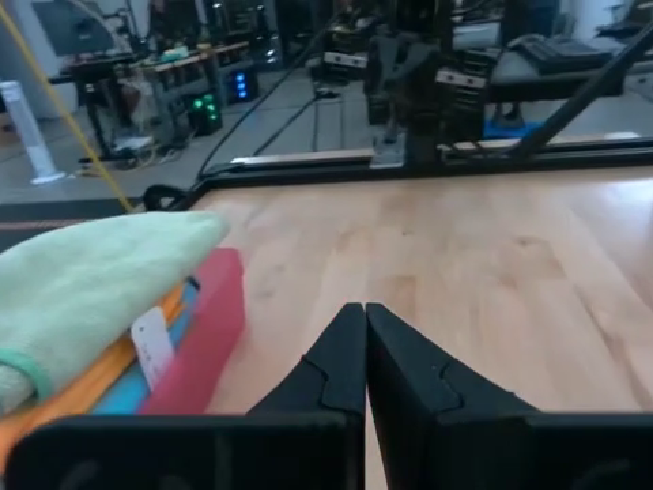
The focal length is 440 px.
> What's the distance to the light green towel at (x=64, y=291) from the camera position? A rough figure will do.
25cm
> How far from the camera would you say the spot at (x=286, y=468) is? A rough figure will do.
4cm
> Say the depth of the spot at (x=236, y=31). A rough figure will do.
479cm
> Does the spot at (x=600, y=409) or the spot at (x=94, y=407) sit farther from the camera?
The spot at (x=600, y=409)
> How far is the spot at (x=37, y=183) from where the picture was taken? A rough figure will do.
427cm
